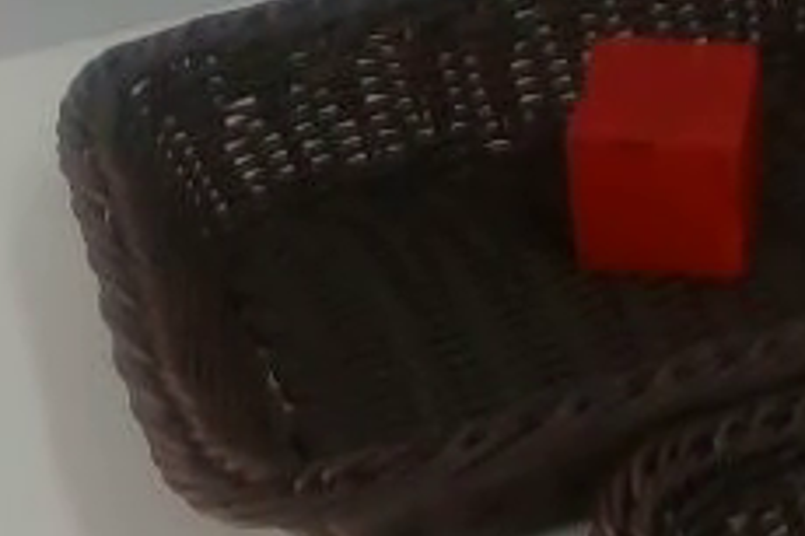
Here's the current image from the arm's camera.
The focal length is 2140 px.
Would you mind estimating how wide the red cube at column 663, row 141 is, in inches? around 2.0 inches
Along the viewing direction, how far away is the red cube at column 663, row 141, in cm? around 57.9 centimetres
